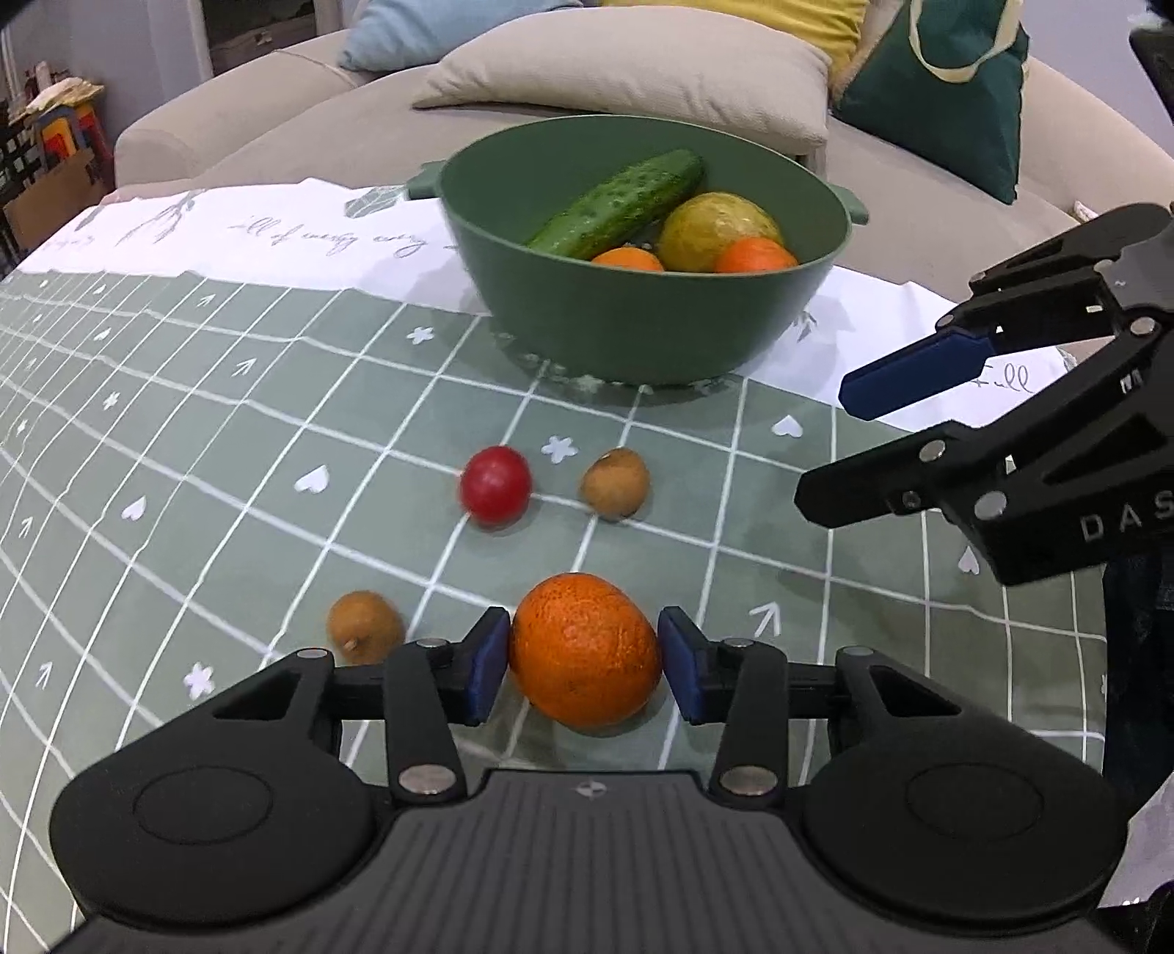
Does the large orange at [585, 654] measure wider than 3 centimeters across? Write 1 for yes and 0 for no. 1
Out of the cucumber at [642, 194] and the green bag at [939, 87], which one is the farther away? green bag
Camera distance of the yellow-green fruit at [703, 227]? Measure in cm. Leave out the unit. 24.9
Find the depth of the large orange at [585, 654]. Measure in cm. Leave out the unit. 13.6
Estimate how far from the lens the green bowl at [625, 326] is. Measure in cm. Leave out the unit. 19.2
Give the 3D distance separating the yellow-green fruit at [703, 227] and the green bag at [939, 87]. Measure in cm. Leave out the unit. 51.0
